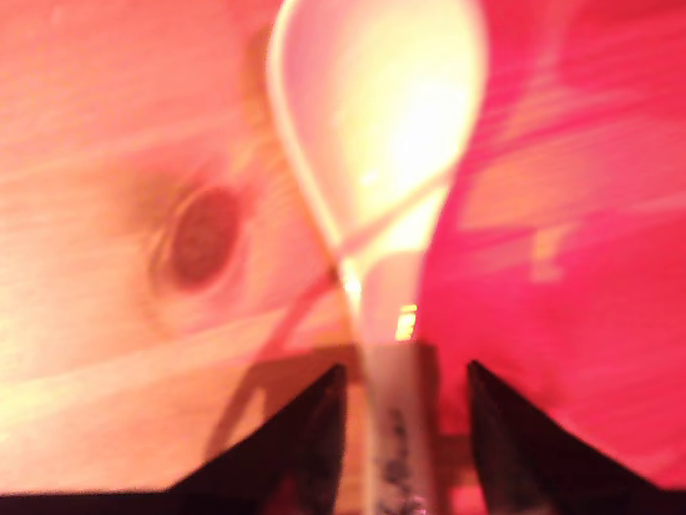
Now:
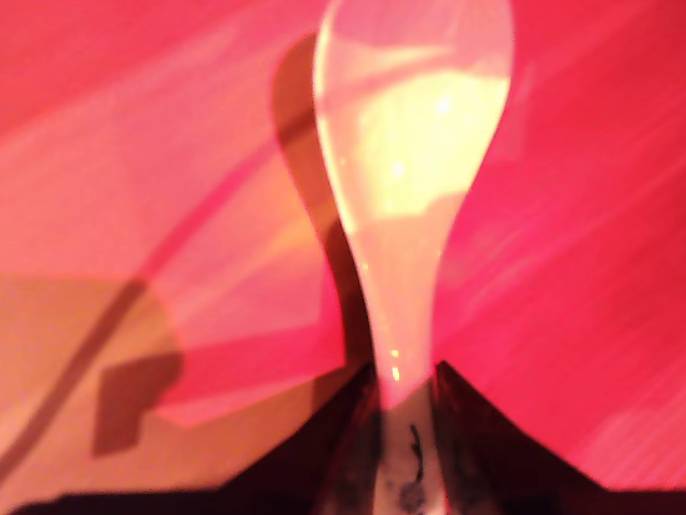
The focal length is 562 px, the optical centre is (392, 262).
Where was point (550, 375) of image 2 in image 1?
out of view
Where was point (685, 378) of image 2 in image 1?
out of view
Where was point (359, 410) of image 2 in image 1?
on the gripper
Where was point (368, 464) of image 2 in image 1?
on the gripper
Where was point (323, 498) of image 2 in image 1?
on the gripper
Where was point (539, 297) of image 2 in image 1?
out of view
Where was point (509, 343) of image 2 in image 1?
out of view
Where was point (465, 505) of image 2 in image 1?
on the gripper
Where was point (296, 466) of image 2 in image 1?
on the gripper
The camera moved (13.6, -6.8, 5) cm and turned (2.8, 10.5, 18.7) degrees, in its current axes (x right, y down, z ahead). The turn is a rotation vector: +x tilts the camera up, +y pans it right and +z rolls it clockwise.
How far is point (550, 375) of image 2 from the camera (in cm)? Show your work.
In image 1: out of view, so can't triangulate
Depth ~ 16.2 cm
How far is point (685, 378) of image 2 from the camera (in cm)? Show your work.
In image 1: out of view, so can't triangulate
Depth ~ 17.6 cm
